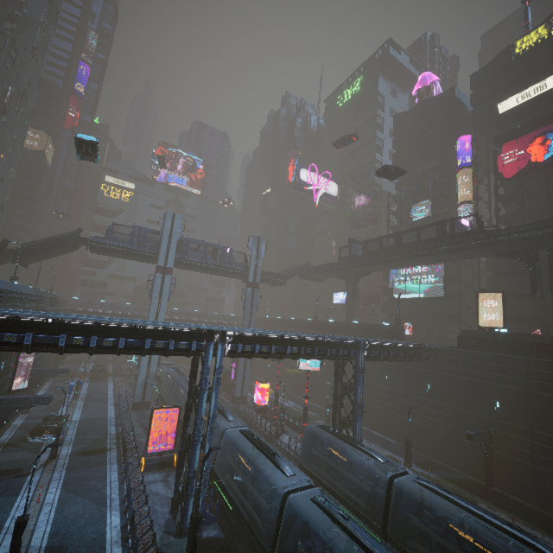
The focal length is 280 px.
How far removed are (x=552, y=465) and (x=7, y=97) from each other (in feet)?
293

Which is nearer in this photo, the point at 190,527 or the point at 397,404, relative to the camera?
the point at 190,527

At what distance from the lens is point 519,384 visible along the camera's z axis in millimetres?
24969

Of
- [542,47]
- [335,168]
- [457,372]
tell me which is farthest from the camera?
[335,168]

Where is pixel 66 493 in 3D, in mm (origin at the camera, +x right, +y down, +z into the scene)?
(-14327, 14859, 18906)

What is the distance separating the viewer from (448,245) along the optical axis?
33.2 m

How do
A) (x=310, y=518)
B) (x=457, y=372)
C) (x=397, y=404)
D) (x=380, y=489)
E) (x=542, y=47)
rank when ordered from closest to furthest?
(x=310, y=518), (x=380, y=489), (x=457, y=372), (x=397, y=404), (x=542, y=47)

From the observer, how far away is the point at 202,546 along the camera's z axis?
1565 centimetres

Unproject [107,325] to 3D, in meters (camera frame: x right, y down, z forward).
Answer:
(-9.25, 2.67, 15.13)

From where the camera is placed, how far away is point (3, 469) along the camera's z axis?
20.9 meters

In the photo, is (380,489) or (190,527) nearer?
(190,527)

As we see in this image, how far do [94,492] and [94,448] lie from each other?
24.0 ft

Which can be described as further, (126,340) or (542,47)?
(542,47)

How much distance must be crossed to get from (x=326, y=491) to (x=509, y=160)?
44.3m

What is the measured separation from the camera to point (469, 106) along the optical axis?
160 ft

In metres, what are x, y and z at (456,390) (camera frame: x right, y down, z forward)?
(19.15, 12.17, 29.39)

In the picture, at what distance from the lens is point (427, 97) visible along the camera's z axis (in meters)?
53.7

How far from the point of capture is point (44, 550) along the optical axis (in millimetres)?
14422

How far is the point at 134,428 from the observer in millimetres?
30469

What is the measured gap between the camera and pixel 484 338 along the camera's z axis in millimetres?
28344

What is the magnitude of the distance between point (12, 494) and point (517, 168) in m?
58.8

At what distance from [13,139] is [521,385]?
87164 mm

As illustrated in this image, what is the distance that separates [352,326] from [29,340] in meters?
39.2
